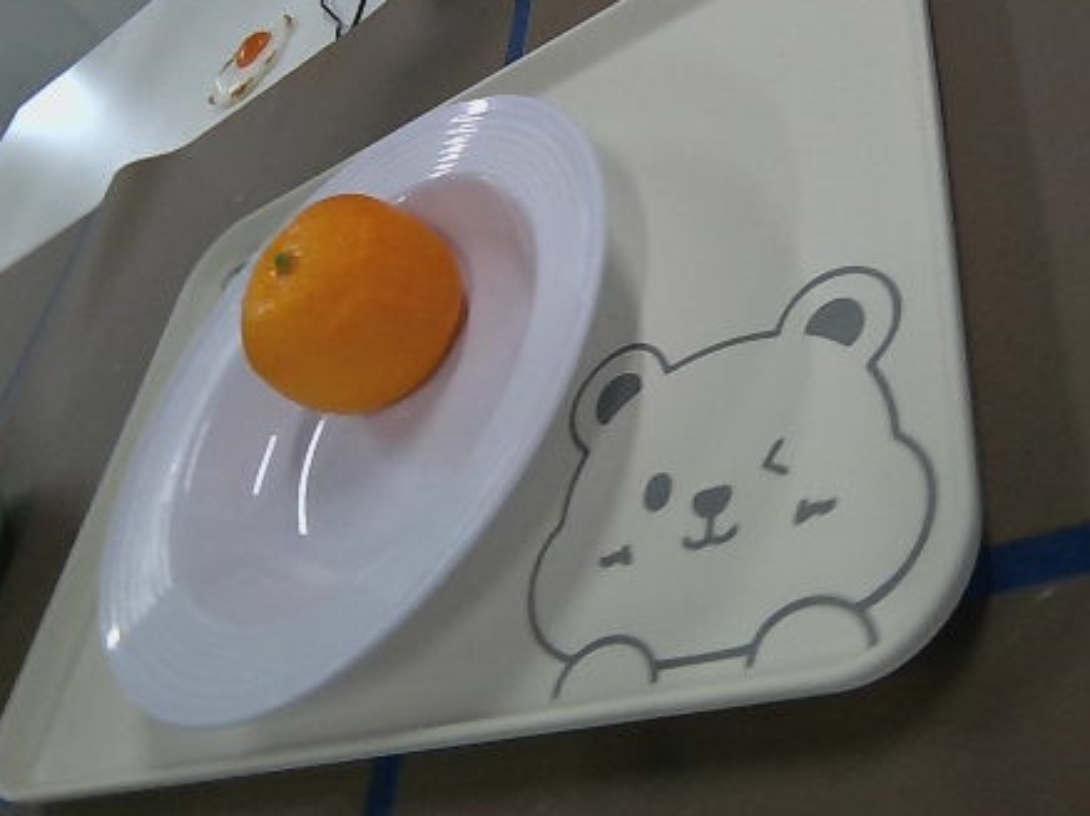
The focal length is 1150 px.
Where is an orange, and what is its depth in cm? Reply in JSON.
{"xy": [354, 292], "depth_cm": 36.5}
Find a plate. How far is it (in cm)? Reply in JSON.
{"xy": [282, 531], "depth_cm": 40.2}
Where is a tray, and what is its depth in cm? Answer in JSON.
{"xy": [770, 411], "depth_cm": 29.0}
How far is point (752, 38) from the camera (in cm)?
38.4
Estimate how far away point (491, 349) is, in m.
0.38
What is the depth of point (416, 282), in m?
0.38
